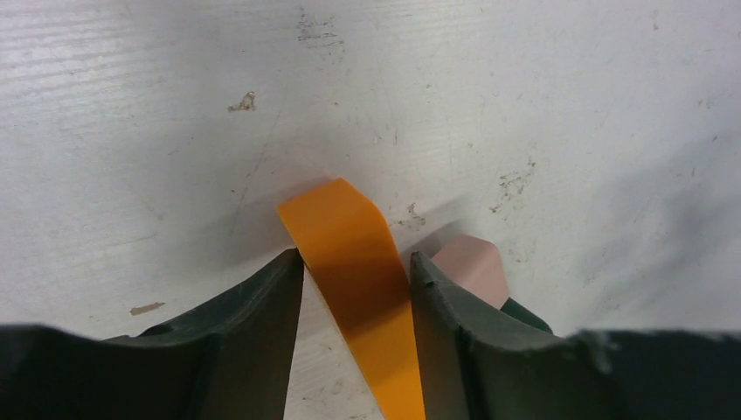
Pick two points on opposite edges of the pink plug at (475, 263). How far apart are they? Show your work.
Actual span: about 4.0 cm
Endpoints: (448, 242), (509, 291)
Span in pixels = sqrt((509 - 448)^2 + (291 - 242)^2) = 78 px
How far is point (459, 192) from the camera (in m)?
0.201
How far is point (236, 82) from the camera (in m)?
0.139
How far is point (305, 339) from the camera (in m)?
0.194
